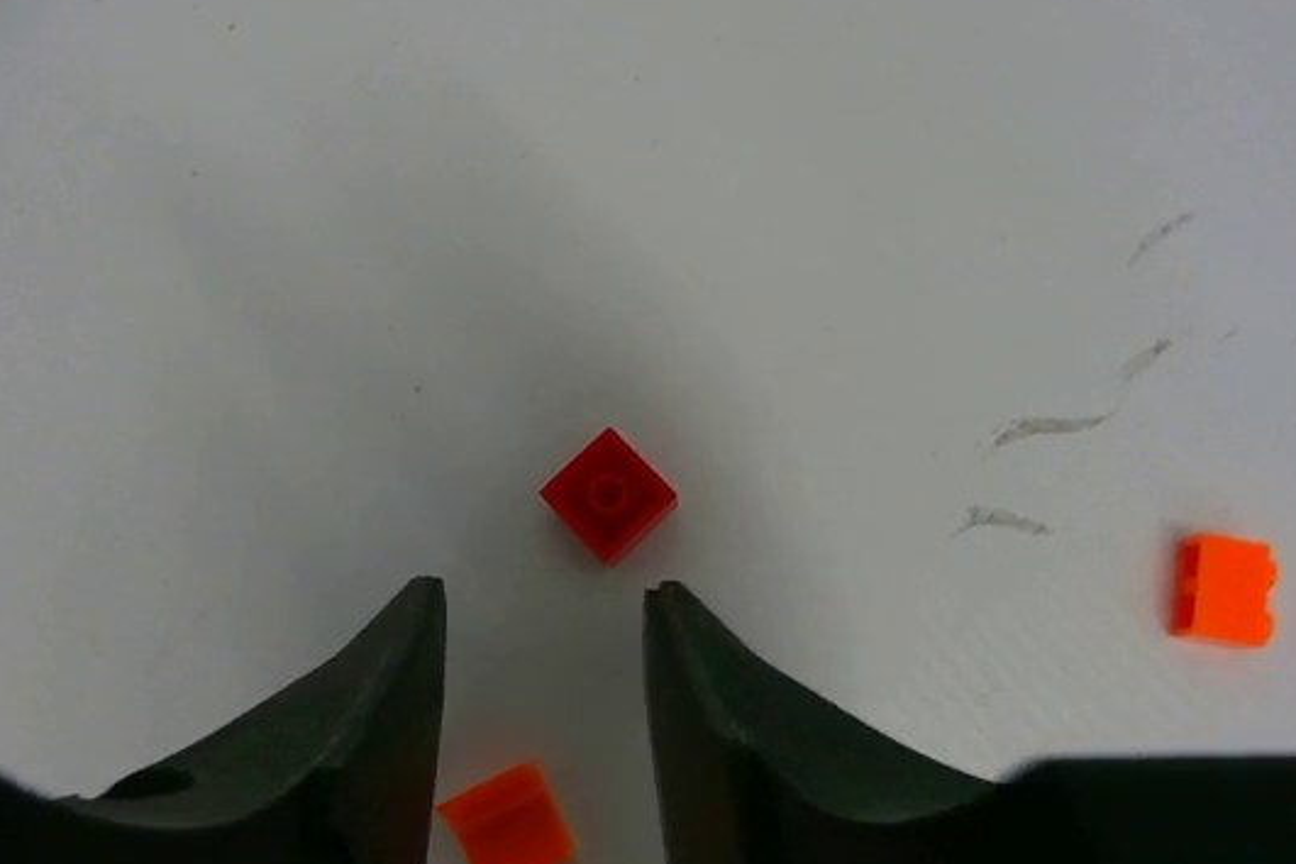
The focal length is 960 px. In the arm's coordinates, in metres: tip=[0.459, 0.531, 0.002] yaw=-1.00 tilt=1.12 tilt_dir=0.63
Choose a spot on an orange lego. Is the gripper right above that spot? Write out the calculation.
Orange lego: at (1224, 574)
Going straight down, the gripper lands at: (553, 610)
Error right in the picture ≈ 0.102 m
Error up in the picture ≈ 0.002 m
Picture right, in the arm's axes = (cos(yaw), sin(yaw)) = (cos(-1.00), sin(-1.00)) = (0.540, -0.841)
Picture up, in the arm's axes = (-sin(yaw), cos(yaw)) = (0.841, 0.540)
Move = error right × picture right + error up × picture up = 0.102 × (0.540, -0.841) + 0.002 × (0.841, 0.540) = (0.057, -0.085) m
Target = tip + move = (0.459, 0.531) + (0.057, -0.085) = (0.516, 0.446) m
Length of the move = √(0.057² + (-0.085)²) = 0.102 m
Lined up (within 0.02 m)? 0.102 ≥ 0.02, so no
